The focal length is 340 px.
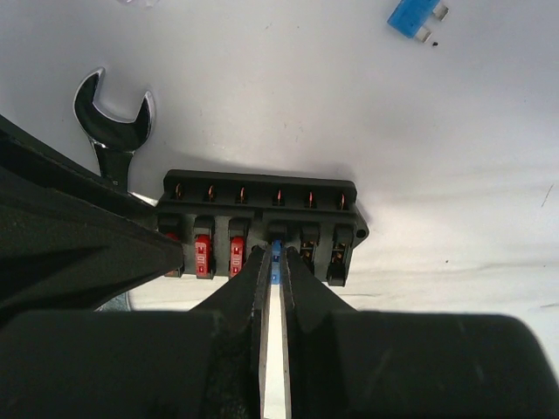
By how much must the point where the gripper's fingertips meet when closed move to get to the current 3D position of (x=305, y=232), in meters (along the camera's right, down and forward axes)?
(0.016, -0.009, 0.004)

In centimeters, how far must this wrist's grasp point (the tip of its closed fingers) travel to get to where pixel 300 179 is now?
4.2

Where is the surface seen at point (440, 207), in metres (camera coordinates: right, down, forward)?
(0.084, -0.002, 0.181)

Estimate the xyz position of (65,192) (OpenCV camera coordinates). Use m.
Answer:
(-0.080, -0.007, 0.126)

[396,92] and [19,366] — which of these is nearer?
[19,366]

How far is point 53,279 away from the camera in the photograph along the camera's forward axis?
10.9 cm

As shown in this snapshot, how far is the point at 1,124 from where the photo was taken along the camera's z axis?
0.364ft

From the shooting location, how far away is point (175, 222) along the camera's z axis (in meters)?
0.153

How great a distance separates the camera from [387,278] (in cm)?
20.5

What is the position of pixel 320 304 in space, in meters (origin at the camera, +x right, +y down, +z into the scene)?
(0.009, 0.022, 0.083)

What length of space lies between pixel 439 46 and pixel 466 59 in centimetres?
1.4

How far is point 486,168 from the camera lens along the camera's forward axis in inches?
6.71

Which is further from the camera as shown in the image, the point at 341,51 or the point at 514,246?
the point at 514,246

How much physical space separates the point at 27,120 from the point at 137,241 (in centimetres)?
9.1

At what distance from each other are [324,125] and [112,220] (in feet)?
0.325

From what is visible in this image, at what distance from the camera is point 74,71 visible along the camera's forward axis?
148mm

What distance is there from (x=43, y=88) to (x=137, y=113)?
4.2 cm

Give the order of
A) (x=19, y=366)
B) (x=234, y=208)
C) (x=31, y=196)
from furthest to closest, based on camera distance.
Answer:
(x=234, y=208) → (x=31, y=196) → (x=19, y=366)

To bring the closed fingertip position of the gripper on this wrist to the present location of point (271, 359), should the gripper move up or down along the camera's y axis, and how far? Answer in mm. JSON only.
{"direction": "down", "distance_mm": 86}

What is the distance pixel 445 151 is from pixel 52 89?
184 millimetres

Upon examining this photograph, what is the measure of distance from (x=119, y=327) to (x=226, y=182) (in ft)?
0.445

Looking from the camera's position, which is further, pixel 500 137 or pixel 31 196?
pixel 500 137

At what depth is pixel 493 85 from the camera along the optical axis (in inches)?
5.96

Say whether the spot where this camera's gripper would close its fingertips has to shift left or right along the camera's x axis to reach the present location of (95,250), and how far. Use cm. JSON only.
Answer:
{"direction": "left", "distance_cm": 5.7}

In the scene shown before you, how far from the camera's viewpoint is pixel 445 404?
1.12 inches

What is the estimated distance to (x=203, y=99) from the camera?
0.154 meters

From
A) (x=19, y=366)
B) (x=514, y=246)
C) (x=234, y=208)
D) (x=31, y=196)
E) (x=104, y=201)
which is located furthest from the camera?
(x=514, y=246)
